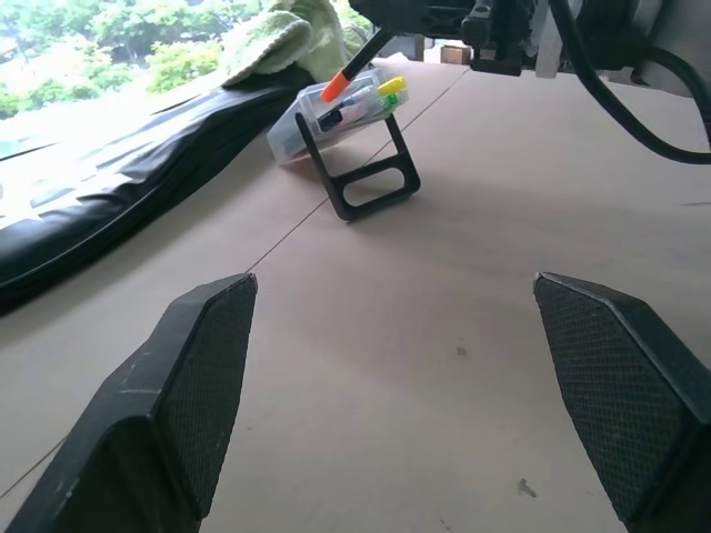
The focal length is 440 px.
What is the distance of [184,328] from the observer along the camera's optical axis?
0.07 meters

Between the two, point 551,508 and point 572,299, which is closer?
point 572,299

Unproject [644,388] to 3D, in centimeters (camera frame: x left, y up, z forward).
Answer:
(-4.3, -1.8, 6.5)

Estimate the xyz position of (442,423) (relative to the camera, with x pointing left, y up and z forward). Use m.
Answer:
(-0.043, -0.075, 0.212)

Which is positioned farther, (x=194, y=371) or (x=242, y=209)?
(x=242, y=209)

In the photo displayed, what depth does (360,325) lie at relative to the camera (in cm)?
26.3

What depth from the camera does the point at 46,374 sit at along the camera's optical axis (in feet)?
0.81

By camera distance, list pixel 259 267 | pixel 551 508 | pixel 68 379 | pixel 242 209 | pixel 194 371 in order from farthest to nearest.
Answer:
pixel 242 209 → pixel 259 267 → pixel 68 379 → pixel 551 508 → pixel 194 371

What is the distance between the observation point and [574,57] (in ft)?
0.61

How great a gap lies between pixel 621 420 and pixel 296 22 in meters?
0.52

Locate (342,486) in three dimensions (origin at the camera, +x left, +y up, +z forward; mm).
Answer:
(5, -97, 193)

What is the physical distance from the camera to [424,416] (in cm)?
21.6

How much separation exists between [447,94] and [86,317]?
0.45 meters

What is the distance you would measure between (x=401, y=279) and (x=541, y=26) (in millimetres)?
162

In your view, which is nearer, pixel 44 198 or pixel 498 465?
pixel 498 465

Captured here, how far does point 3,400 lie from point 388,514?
21.5 centimetres

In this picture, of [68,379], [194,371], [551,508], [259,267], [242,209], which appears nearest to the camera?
[194,371]

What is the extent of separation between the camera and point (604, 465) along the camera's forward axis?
74 millimetres

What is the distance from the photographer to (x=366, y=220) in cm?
34.9

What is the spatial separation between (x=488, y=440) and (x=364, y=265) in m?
0.14

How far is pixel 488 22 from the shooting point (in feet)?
0.65

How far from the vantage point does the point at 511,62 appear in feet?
0.71
